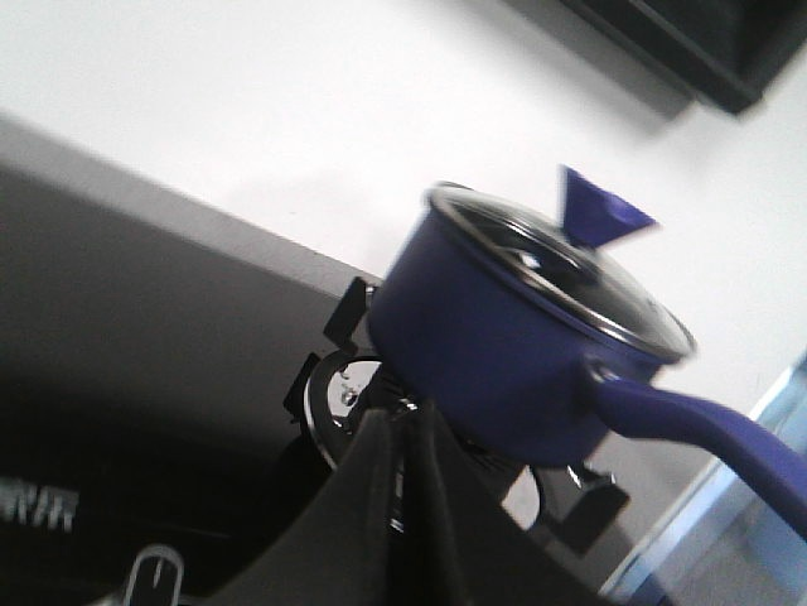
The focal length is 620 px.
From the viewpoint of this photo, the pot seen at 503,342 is 11.5 inches away.
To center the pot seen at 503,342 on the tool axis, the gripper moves 1.9 inches right and 2.3 inches down.
